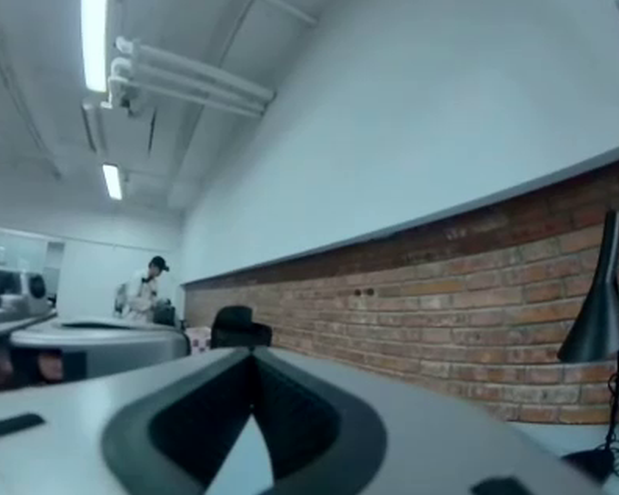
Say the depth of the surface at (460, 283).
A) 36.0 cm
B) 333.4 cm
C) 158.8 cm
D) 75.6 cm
D) 75.6 cm
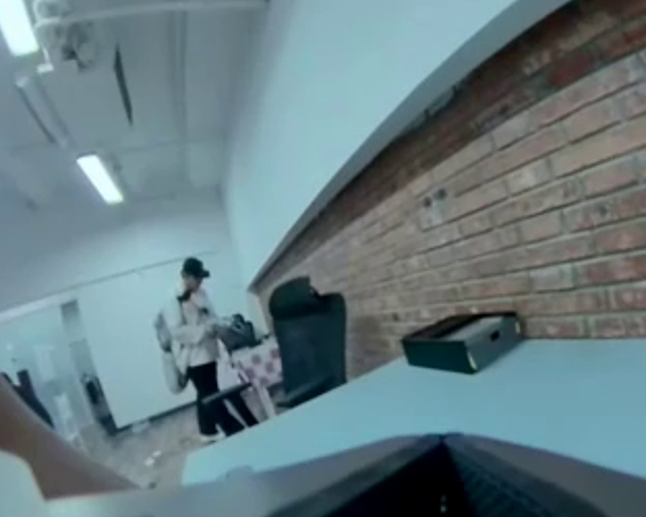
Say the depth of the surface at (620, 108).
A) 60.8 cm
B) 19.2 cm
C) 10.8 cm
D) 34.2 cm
D) 34.2 cm
